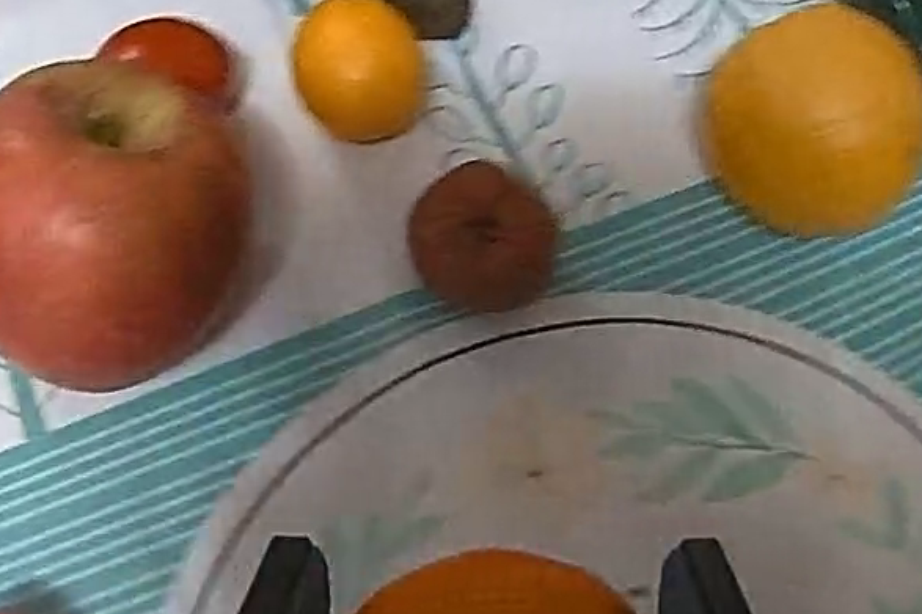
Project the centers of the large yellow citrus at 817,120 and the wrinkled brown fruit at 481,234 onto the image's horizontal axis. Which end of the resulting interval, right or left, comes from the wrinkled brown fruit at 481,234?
left
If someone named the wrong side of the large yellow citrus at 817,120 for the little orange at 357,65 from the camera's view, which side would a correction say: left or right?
left
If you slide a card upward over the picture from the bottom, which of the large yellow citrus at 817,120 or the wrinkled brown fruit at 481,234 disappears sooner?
the wrinkled brown fruit
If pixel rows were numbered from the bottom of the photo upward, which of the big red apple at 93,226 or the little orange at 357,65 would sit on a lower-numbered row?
the big red apple
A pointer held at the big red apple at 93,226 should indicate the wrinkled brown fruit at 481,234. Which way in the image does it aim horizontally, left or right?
right
